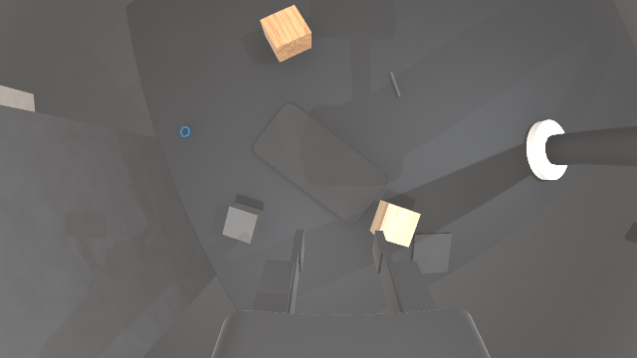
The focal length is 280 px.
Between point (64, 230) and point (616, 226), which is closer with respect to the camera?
point (64, 230)

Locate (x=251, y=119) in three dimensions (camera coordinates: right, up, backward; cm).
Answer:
(-7.8, 6.9, -31.2)

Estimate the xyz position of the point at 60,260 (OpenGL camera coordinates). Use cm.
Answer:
(-48.1, -15.1, -34.1)

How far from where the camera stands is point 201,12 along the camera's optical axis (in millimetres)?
306

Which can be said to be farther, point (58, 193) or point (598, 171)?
point (598, 171)

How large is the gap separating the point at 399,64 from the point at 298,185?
0.638 ft

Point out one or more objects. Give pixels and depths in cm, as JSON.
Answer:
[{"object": "nut", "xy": [189, 131], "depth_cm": 30.3}, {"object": "block", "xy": [242, 223], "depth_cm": 28.2}, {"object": "tile", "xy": [432, 252], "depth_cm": 31.7}, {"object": "cube", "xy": [395, 223], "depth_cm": 28.0}]

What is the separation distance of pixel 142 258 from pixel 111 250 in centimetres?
11.2

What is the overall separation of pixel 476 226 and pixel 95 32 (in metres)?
1.87

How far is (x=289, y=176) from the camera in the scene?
1.005ft

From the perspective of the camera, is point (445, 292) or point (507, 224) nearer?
point (507, 224)

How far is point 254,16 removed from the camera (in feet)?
1.01

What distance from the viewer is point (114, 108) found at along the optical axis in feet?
3.50

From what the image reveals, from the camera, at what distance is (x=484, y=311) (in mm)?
1135

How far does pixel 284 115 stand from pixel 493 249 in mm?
1273

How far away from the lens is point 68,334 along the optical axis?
0.919ft

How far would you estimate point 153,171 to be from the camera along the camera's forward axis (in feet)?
2.75

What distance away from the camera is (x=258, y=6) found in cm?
30.8
